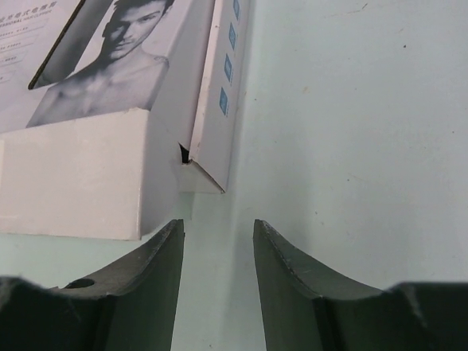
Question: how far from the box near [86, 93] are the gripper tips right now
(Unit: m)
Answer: roughly 0.108 m

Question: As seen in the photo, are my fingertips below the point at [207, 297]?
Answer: no

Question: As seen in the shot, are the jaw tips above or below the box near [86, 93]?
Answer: below

